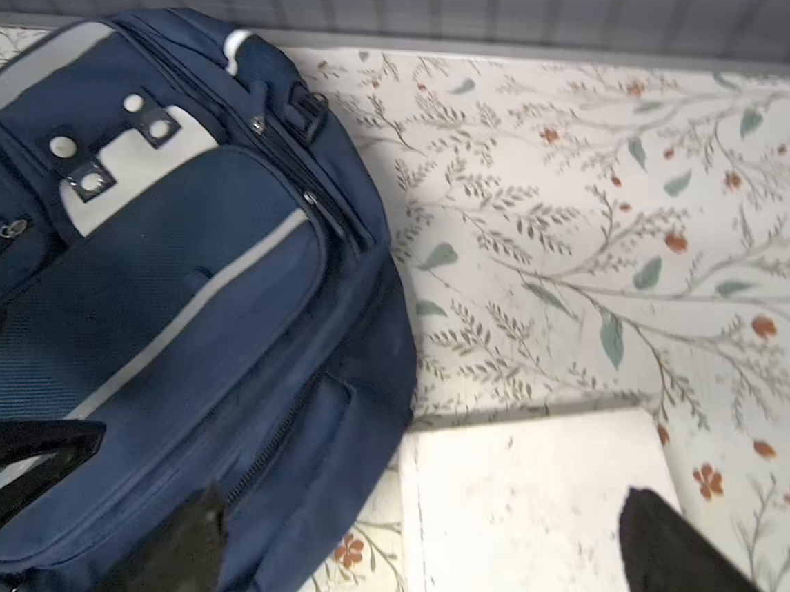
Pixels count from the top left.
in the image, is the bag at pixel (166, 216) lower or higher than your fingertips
higher
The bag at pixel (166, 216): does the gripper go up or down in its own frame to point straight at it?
down
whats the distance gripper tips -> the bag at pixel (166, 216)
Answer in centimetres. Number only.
28.8
